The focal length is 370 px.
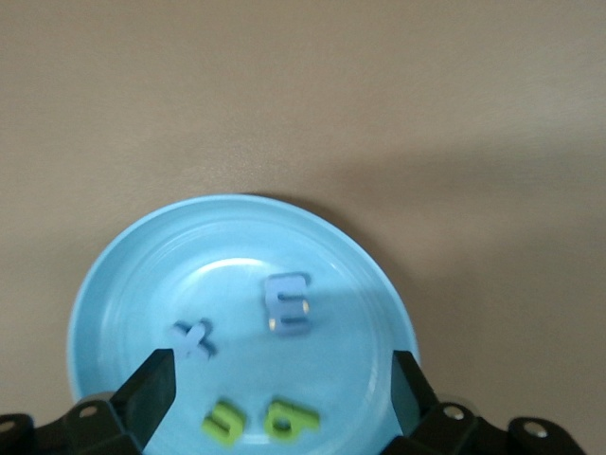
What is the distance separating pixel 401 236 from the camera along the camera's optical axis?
211mm

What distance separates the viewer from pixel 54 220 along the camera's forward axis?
23.2 cm

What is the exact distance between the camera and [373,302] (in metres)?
0.204

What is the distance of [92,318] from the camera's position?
21.7 cm

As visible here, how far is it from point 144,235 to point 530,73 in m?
0.228

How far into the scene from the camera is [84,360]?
0.218m

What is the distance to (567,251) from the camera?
8.03 inches

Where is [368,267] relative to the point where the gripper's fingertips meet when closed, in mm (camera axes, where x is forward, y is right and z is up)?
(25, 43, 44)

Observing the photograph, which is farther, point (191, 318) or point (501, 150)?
point (191, 318)

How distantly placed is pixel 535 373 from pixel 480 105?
0.158m

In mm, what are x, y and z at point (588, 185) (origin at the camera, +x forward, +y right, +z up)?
(198, 154, 25)

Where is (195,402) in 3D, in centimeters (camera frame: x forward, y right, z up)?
(23.3, -7.1, -10.9)

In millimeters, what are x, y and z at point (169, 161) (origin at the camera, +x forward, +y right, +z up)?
(220, -82, 42)

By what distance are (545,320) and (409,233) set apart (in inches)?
3.69

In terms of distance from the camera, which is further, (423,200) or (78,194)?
(78,194)

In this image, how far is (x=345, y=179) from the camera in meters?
0.210

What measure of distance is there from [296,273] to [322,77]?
11.2 cm

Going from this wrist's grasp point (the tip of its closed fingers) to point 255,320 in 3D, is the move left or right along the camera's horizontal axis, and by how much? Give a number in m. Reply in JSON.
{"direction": "left", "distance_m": 0.020}

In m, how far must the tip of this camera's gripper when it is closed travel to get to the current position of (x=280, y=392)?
0.073

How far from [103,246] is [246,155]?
10.9 centimetres

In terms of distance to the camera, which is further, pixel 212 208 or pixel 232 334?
pixel 232 334

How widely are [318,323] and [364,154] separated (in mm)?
101

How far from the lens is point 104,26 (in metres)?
0.211

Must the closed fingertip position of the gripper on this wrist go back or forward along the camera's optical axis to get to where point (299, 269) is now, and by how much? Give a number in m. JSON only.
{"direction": "forward", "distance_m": 0.050}

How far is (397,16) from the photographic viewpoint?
0.196 metres
